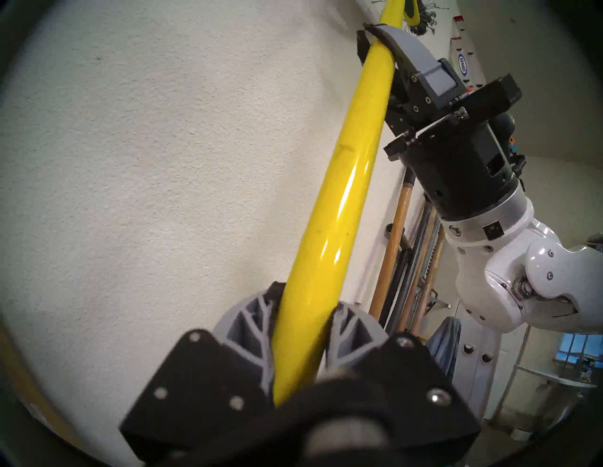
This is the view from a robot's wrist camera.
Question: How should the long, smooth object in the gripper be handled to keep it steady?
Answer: Grip it firmly at two separate points.

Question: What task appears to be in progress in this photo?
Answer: Holding or moving a pole with two grippers.

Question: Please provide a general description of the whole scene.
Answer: The view from a gripper shows its grey fingers around a glossy yellow pole, while a white and black robotic arm holds the same pole farther along. A pale textured wall fills much of the left side. Several long handles stand in the background, and a window is visible toward the lower right.

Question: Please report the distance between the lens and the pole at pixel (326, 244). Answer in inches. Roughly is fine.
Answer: 4 inches

